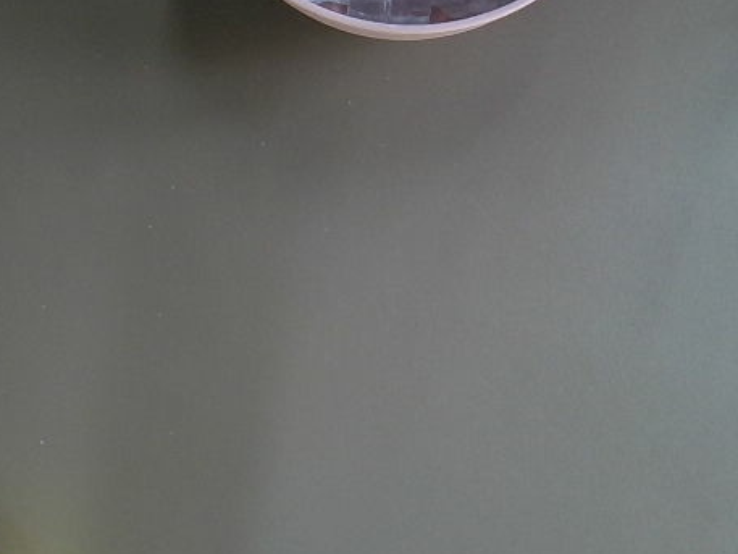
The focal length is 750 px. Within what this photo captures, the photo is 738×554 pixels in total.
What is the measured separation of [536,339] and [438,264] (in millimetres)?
67

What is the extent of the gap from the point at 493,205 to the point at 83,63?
23.7 cm

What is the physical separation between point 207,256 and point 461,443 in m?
0.17

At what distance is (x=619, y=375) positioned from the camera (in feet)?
1.35

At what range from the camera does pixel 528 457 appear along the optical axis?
41.2cm

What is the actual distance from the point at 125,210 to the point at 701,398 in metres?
0.33

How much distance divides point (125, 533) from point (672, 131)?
0.37m

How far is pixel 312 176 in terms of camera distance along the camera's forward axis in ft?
1.32

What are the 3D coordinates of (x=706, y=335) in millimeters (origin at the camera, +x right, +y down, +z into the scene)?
(180, 31, 412)

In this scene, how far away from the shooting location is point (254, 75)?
1.315 ft

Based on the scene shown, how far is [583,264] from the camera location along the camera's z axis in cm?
40.9

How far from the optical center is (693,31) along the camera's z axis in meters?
0.41

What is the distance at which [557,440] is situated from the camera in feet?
1.35

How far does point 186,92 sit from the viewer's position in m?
0.40

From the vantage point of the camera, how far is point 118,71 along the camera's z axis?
0.40m

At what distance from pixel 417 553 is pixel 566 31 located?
293 mm

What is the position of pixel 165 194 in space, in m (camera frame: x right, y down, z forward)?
(-0.111, -0.045, 0.401)

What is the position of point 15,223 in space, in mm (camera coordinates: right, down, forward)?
(-194, -29, 400)
